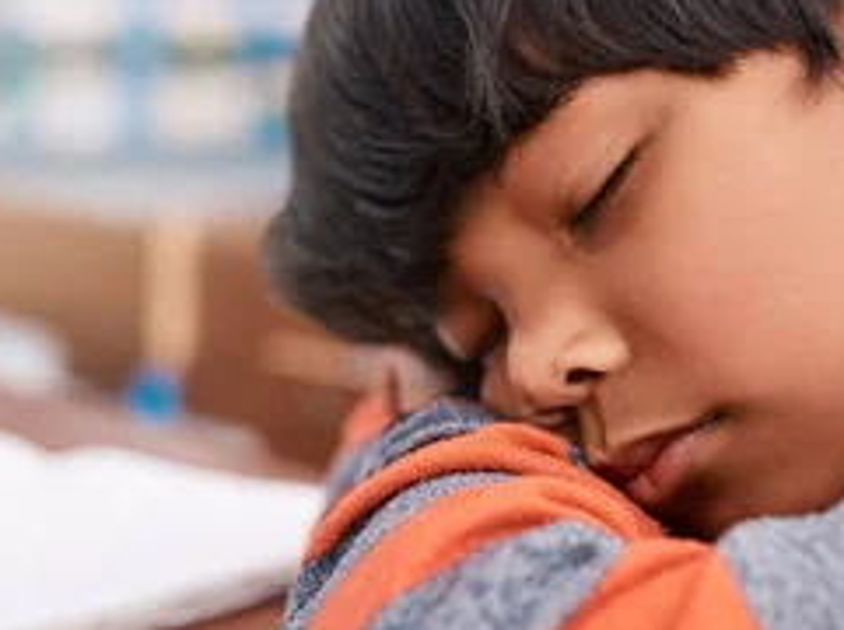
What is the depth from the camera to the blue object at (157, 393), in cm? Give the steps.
Edges: (123, 393), (183, 393)
Real span across the line of sight ≈ 4.7 cm
Apparent span = 183 - 123 = 60 px
Focal length ≈ 1650 px
Distance = focal length · real span / apparent span = 1650 · 4.7 / 60 = 129.2 cm
